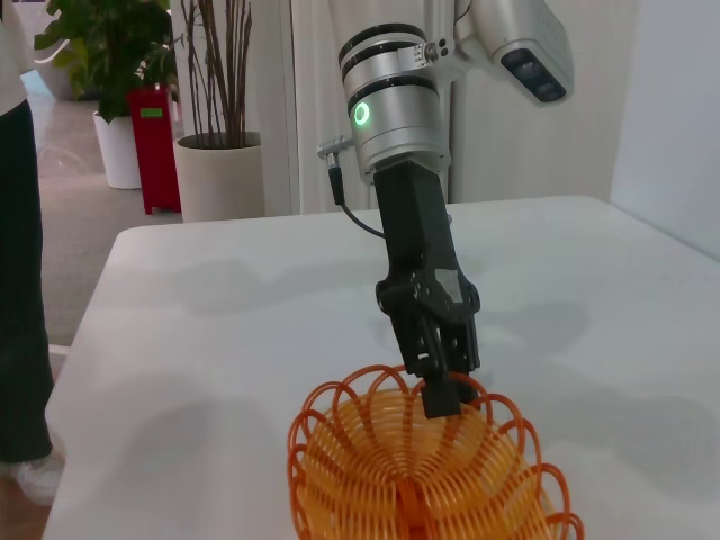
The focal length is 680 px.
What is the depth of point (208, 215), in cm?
238.8
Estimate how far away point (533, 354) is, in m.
0.50
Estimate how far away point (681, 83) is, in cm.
68.9
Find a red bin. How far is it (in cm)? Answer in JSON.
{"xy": [155, 140], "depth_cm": 305.9}
